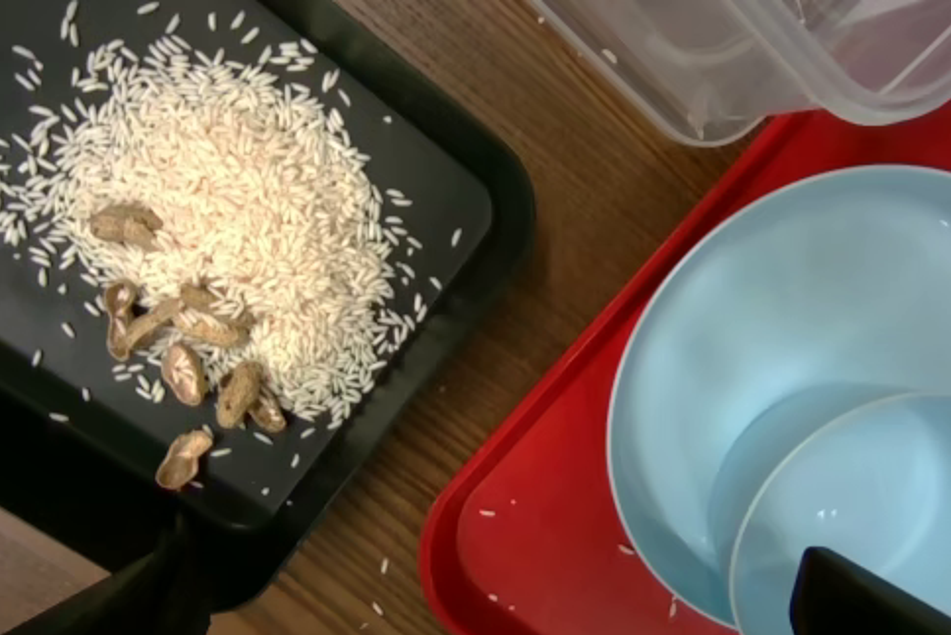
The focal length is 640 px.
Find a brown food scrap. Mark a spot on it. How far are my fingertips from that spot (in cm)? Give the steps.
Where the fingertips would meet: pixel (493, 581), depth ≈ 9.5 cm
Brown food scrap: pixel (177, 470), depth ≈ 23.8 cm
Ahead = object depth - fingertip depth = 23.8 - 9.5 = 14.3 cm
Right of the fingertips ≈ -12.0 cm
Down from the fingertips ≈ 1.0 cm
Distance = √(ahead² + right² + down²) = √(14.3² + (-12.0)² + 1.0²) = 18.7 cm
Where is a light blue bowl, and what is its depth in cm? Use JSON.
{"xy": [920, 488], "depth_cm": 26.2}
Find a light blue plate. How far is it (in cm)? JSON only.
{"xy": [881, 278], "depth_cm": 24.3}
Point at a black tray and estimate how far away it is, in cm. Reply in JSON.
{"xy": [59, 488], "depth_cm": 22.0}
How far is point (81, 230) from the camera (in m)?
0.217
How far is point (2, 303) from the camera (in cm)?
22.2
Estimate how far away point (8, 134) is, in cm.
21.0
